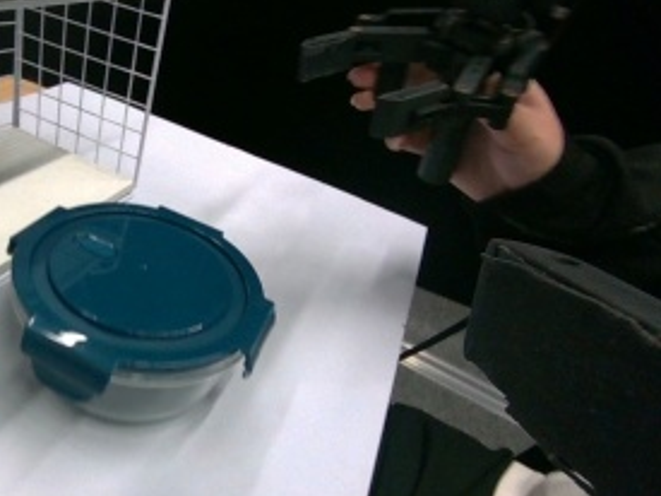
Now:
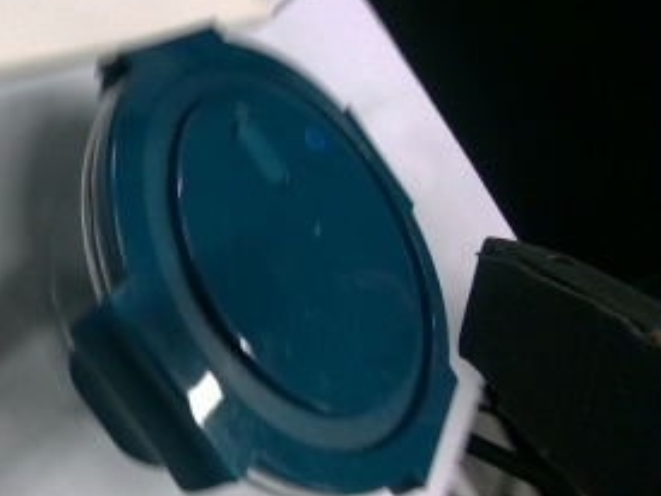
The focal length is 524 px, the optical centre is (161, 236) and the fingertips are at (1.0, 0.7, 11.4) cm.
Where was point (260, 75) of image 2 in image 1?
[92, 214]
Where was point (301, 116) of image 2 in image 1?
[123, 221]
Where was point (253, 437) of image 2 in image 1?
[119, 354]
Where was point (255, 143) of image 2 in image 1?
[94, 243]
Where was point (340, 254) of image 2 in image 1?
[163, 265]
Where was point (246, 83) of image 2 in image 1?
[84, 221]
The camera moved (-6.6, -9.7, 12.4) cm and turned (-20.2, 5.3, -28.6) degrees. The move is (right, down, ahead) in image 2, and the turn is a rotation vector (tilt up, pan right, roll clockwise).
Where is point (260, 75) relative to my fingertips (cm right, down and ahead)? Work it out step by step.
Match in image 1: (92, 214)
Lens distortion: small
With the camera's turn undone = (92, 214) rotated by (20.2, -5.3, 28.6) degrees = (105, -24)
Parallax in x = 105 - 260 = -155 px
Pixels from centre = 105 - 161 = -56 px
Depth = (focal length · move right - pixels from centre · move ahead) / parallax = (524 · (-6.6) - (-56) · 12.4) / (-155) = (-3458.4 - (-694.4)) / (-155) = -2764 / (-155) = 17.8 cm
Right of the camera = (x - centre x) · depth / focal length = (260 - 161) · 17.8 / 524 = 3.4 cm
Down from the camera = (y - centre y) · depth / focal length = (75 - 236) · 17.8 / 524 = -5.5 cm
From the fingertips = (right, down, depth) - fingertips = (3.4, -5.5, 17.8) - (1.0, 0.7, 11.4) = (2.4, -6.2, 6.4) cm
If I closed now, would that point be between the fingertips? no
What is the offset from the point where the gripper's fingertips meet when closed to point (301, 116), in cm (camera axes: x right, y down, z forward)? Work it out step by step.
Match in image 1: (123, 221)
Lens distortion: small
With the camera's turn undone = (123, 221) rotated by (20.2, -5.3, 28.6) degrees = (132, 2)
Parallax in x = 132 - 301 = -169 px
Pixels from centre = 132 - 161 = -29 px
Depth = (focal length · move right - pixels from centre · move ahead) / parallax = (524 · (-6.6) - (-29) · 12.4) / (-169) = (-3458.4 - (-359.6)) / (-169) = -3098.8 / (-169) = 18.3 cm
Right of the camera = (x - centre x) · depth / focal length = (301 - 161) · 18.3 / 524 = 4.9 cm
Down from the camera = (y - centre y) · depth / focal length = (116 - 236) · 18.3 / 524 = -4.2 cm
From the fingertips = (right, down, depth) - fingertips = (4.9, -4.2, 18.3) - (1.0, 0.7, 11.4) = (3.9, -4.9, 6.9) cm
If I closed now, would that point be between the fingertips? no
